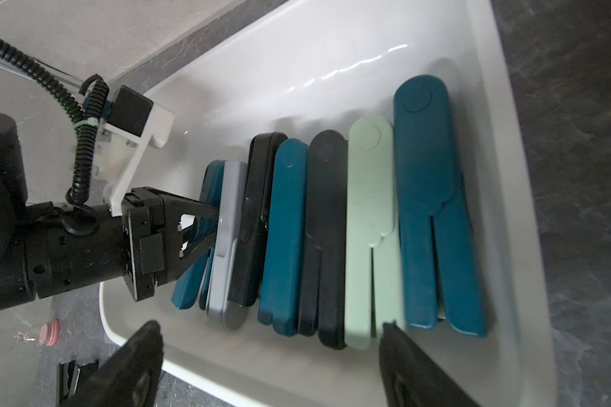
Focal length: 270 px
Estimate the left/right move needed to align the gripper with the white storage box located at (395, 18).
8 cm to the right.
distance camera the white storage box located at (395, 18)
18 cm.
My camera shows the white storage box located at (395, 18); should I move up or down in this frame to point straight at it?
Up.
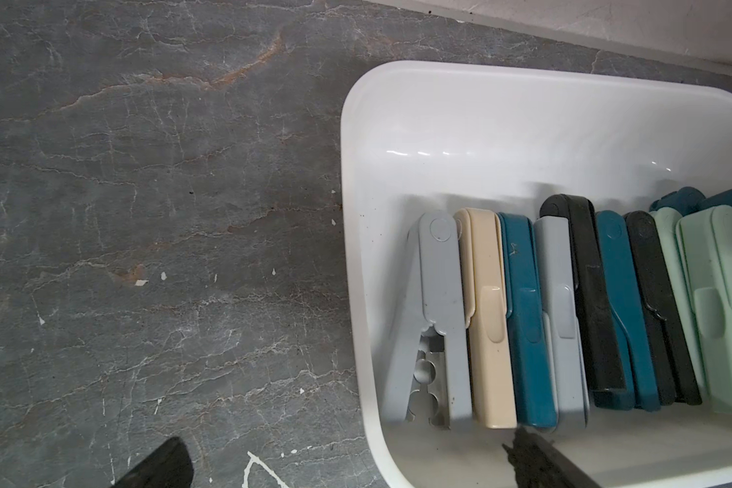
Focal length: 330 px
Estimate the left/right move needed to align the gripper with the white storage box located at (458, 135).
8 cm to the right.
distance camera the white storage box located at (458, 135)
27 cm.
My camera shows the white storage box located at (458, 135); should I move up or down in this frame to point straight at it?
Up.
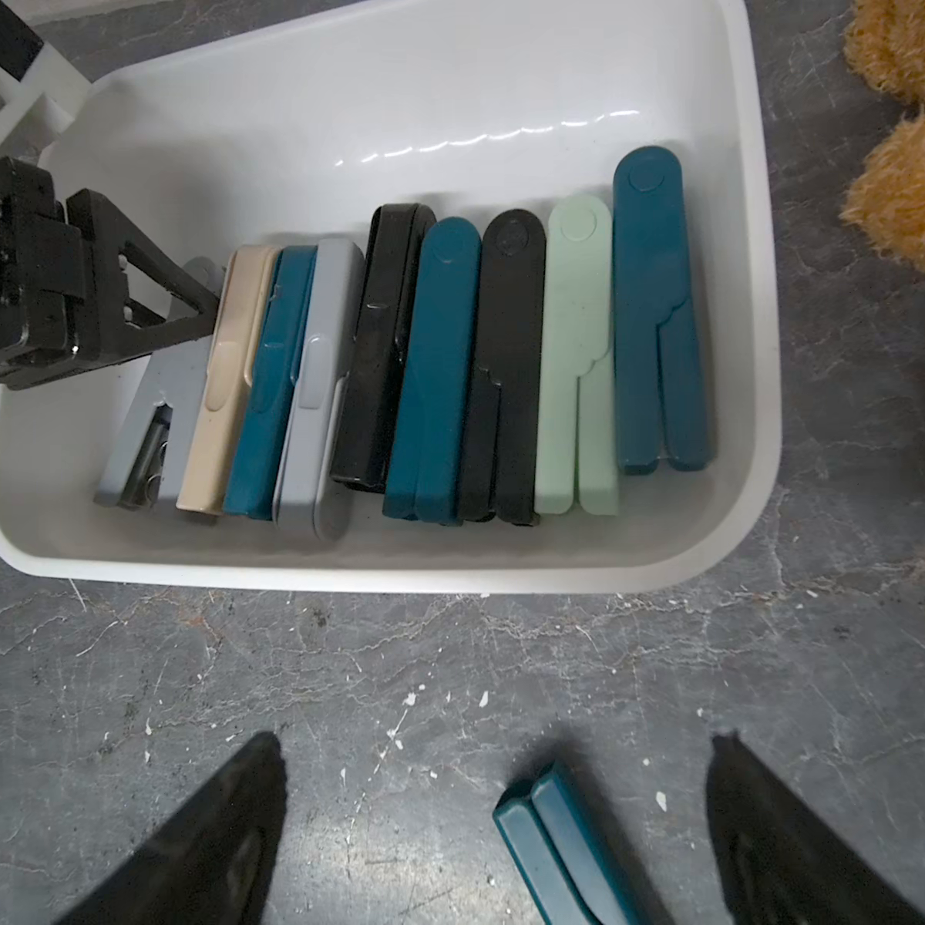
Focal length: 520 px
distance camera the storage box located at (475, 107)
27 cm.
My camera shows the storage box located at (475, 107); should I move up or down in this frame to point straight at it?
Up.
